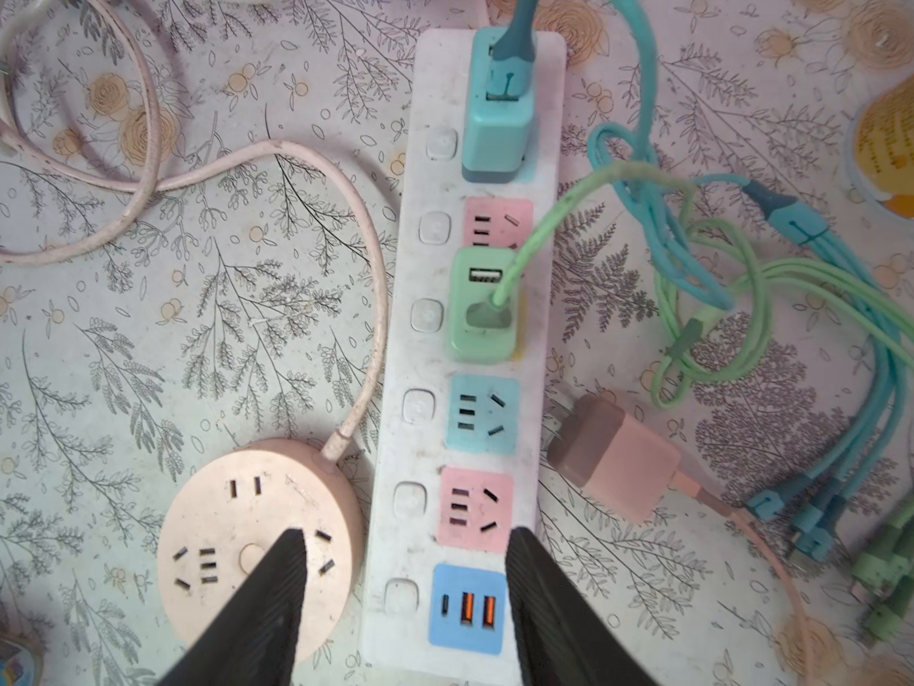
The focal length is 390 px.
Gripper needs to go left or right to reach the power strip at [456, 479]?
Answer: Right.
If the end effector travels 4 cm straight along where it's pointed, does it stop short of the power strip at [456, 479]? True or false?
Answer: True.
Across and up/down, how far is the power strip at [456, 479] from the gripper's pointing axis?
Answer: 2.6 cm to the right, 5.4 cm down.
